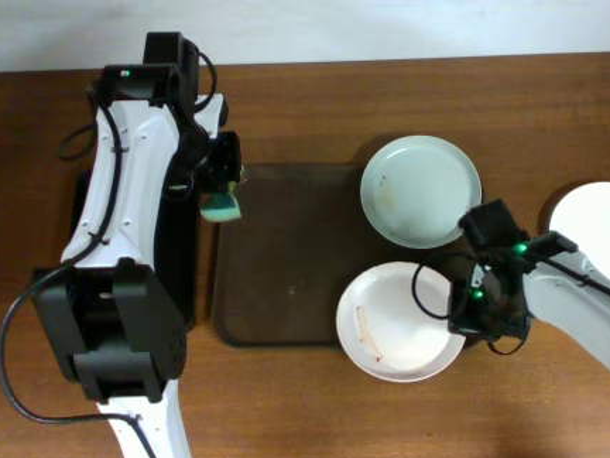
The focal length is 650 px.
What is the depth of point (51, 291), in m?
0.498
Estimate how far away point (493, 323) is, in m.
0.780
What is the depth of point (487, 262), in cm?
74.9
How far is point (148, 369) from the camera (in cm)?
54.2
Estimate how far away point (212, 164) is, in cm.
77.7
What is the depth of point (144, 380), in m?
0.548
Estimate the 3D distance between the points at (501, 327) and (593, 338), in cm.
25.0
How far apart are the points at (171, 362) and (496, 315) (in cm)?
38.1
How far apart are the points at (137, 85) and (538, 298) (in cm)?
43.1
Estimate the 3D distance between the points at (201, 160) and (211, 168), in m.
0.029
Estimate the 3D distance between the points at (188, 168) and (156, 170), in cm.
16.6
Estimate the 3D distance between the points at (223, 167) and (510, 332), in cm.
40.7
